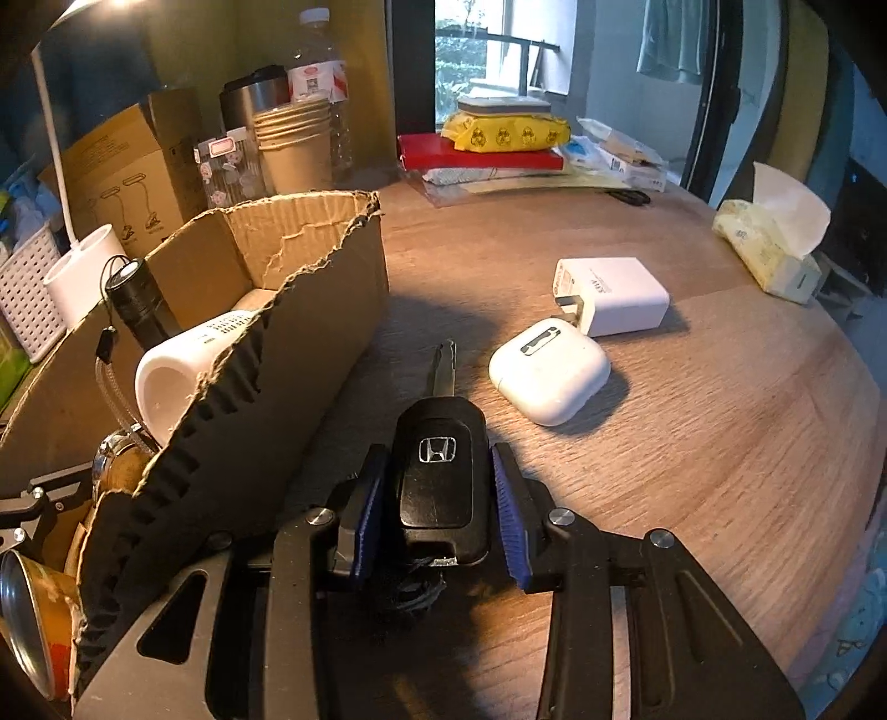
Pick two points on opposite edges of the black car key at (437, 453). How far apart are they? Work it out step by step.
Real span ≈ 3.2 cm
Endpoints: (392, 453), (489, 453)
Span in the image = 489 - 392 = 97 px
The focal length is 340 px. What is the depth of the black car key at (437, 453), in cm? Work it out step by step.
Depth = focal length * real span / span in the image = 340 * 3.2 / 97 = 11.2 cm
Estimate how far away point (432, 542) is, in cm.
8.7
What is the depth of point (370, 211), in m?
0.134
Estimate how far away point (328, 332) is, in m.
0.124
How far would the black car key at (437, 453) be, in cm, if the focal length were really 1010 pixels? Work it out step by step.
Depth = focal length * real span / span in the image = 1010 * 3.2 / 97 = 33.3 cm
